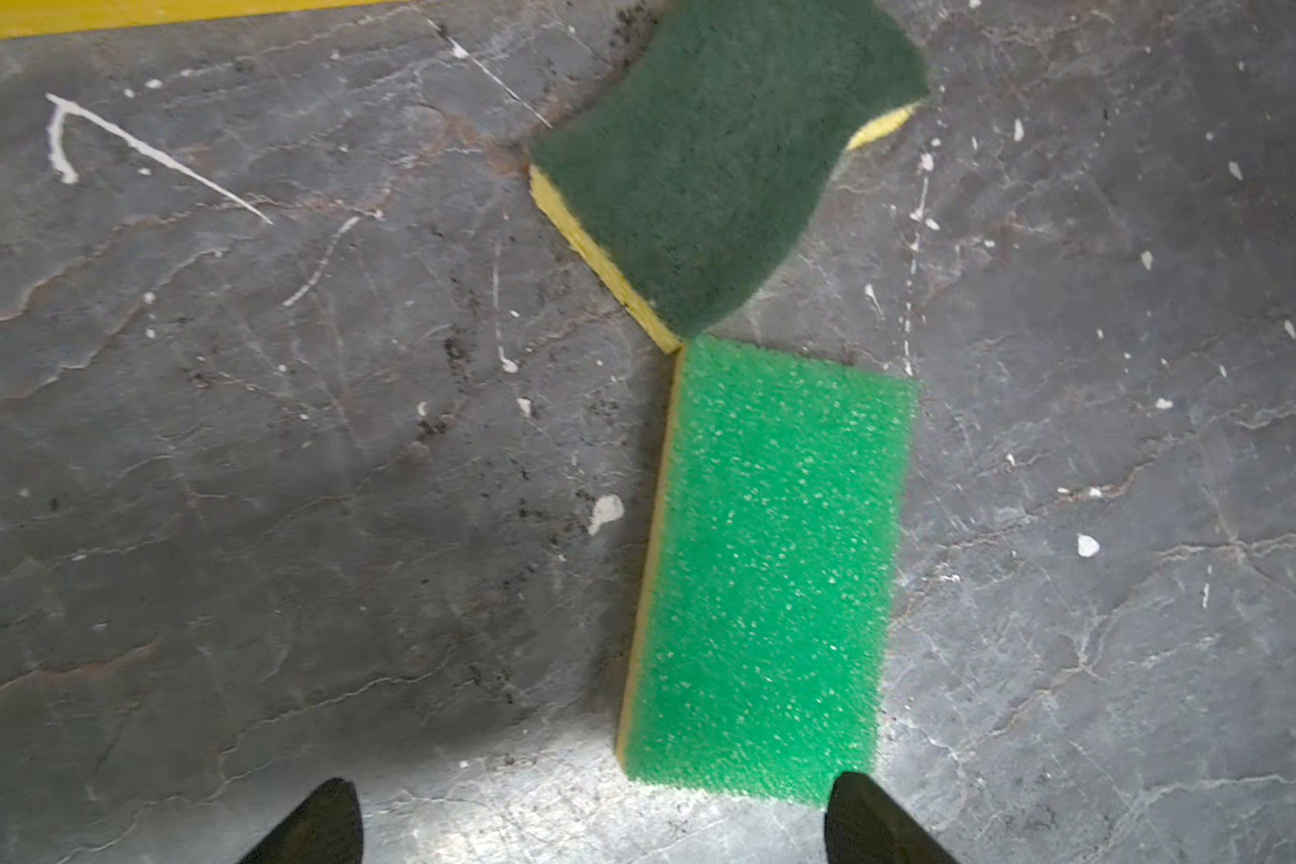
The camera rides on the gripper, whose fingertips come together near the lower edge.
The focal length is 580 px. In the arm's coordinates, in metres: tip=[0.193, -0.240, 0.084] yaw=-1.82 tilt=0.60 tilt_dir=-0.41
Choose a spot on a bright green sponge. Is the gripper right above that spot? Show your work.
Bright green sponge: at (762, 573)
Spot straight below the gripper: (562, 709)
Gap right in the image ≈ 0.052 m
Gap up in the image ≈ 0.037 m
Image right, in the arm's axes = (cos(yaw), sin(yaw)) = (cos(-1.82), sin(-1.82)) = (-0.247, -0.969)
Image up, in the arm's axes = (-sin(yaw), cos(yaw)) = (0.969, -0.247)
Move = gap right × image right + gap up × image up = 0.052 × (-0.247, -0.969) + 0.037 × (0.969, -0.247) = (0.023, -0.060) m
Goal = tip + move = (0.193, -0.240) + (0.023, -0.060) = (0.216, -0.300) m
Distance to move = √(0.023² + (-0.060)²) = 0.064 m
Lined up (within 0.02 m)? 0.064 ≥ 0.02, so no
